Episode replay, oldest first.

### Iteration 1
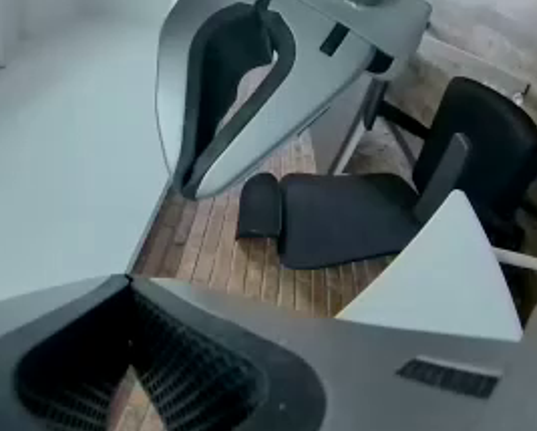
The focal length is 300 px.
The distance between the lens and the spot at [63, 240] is 73 centimeters.
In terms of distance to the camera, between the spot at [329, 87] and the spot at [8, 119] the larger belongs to the spot at [8, 119].
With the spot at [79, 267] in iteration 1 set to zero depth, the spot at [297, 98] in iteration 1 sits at -58 centimeters.

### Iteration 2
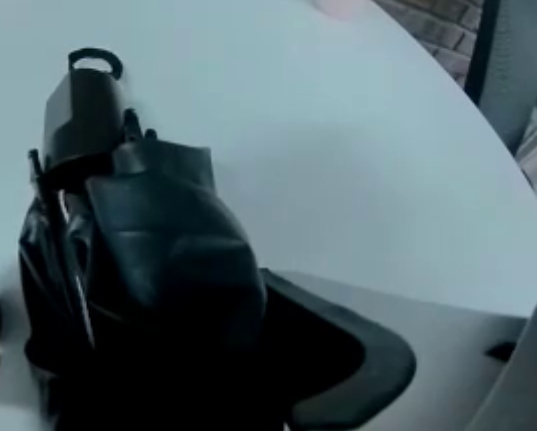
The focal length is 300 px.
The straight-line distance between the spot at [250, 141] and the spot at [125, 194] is 10 centimeters.
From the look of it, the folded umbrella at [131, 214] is 8 centimeters from the camera.
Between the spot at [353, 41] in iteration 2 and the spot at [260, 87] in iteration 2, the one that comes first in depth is the spot at [260, 87] in iteration 2.
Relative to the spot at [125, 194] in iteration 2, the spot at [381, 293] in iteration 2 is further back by 11 centimeters.
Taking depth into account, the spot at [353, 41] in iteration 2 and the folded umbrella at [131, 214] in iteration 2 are 31 centimeters apart.
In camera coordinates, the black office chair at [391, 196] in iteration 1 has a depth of 118 centimeters.
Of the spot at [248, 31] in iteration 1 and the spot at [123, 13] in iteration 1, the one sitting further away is the spot at [123, 13] in iteration 1.
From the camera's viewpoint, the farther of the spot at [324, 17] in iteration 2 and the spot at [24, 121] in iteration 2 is the spot at [324, 17] in iteration 2.
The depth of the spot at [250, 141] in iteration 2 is 17 centimeters.
